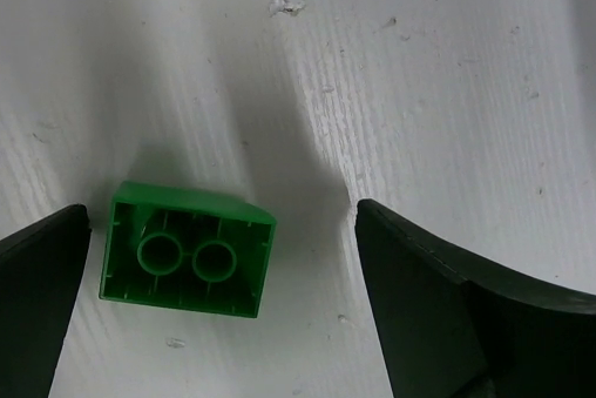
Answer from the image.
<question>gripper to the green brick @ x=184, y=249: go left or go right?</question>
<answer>Left</answer>
